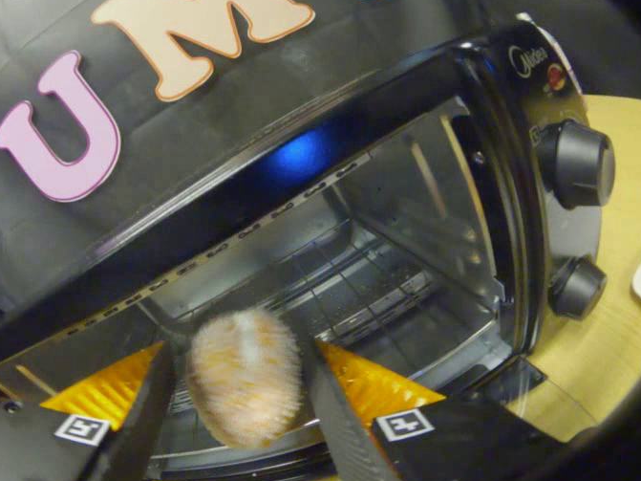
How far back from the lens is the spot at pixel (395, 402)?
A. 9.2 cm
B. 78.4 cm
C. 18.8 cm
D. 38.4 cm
A.
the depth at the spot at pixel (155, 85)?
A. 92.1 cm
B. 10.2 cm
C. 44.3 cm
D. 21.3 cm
C.
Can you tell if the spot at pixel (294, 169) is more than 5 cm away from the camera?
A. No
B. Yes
B.
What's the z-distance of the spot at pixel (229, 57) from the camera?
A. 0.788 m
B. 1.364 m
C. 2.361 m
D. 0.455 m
D.
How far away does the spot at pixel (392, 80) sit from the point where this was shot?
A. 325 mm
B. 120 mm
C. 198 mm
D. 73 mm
D.
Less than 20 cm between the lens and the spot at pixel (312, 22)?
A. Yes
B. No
B.
